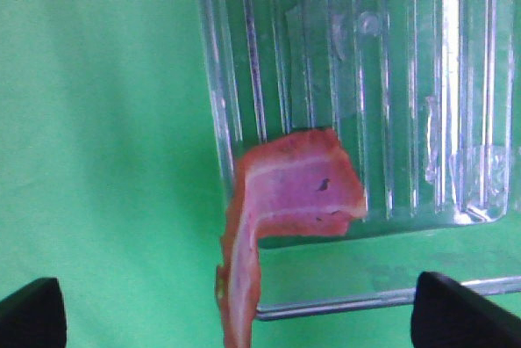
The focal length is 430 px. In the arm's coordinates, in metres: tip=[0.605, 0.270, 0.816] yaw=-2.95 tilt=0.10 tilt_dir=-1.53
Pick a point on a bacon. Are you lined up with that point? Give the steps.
Bacon: at (284, 221)
Spot straight below the gripper: (238, 305)
Offset right in the image ≈ 0.023 m
Offset up in the image ≈ -0.002 m
Image right, in the arm's axes = (cos(yaw), sin(yaw)) = (cos(-2.95), sin(-2.95)) = (-0.982, -0.190)
Image up, in the arm's axes = (-sin(yaw), cos(yaw)) = (0.190, -0.982)
Move = offset right · image right + offset up · image up = 0.023 · (-0.982, -0.190) + (-0.002) · (0.190, -0.982) = (-0.023, -0.002) m
Goal = tip + move = (0.605, 0.270) + (-0.023, -0.002) = (0.582, 0.268) m
Length of the move = √((-0.023)² + (-0.002)²) = 0.023 m
Lined up (within 0.02 m)? 0.023 ≥ 0.02, so no
